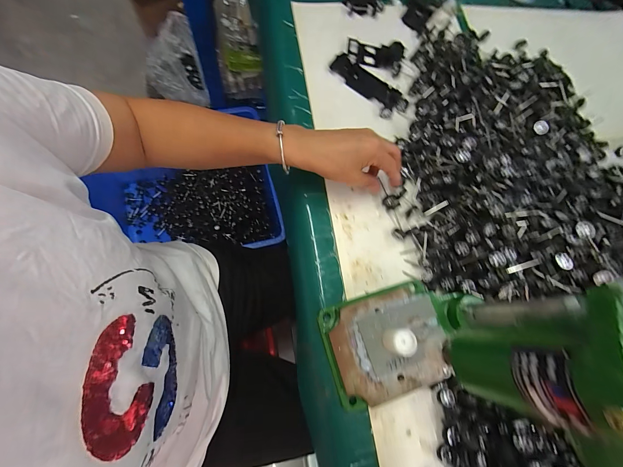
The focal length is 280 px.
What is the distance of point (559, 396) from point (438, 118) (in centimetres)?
40.9

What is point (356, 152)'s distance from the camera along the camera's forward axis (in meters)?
0.33

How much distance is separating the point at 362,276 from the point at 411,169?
17.4 centimetres

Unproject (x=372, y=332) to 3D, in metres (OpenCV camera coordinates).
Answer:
(0.070, 0.112, 0.318)

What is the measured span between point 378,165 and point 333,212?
0.09m

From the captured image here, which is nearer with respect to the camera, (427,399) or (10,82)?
(10,82)

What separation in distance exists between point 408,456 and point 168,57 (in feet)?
4.44

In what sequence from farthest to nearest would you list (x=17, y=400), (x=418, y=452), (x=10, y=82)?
(x=418, y=452)
(x=10, y=82)
(x=17, y=400)

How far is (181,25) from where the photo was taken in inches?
41.64

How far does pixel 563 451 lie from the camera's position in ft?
0.96

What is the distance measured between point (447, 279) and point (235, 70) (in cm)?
86.1

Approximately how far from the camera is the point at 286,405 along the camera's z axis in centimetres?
50.8

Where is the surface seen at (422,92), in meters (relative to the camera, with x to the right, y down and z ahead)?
(0.182, -0.231, 0.460)

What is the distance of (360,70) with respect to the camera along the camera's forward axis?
0.47 metres

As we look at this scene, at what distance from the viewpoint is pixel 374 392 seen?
304 mm

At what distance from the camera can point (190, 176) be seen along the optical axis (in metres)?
1.12

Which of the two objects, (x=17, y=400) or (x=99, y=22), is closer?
(x=17, y=400)

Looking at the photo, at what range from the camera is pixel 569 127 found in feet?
1.53

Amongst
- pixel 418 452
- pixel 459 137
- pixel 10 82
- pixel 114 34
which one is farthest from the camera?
pixel 114 34

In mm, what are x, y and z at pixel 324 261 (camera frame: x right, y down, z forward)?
(17, 37, 371)

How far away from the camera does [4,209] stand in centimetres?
17.3

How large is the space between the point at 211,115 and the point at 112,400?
0.960ft

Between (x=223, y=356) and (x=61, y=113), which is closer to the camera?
(x=61, y=113)
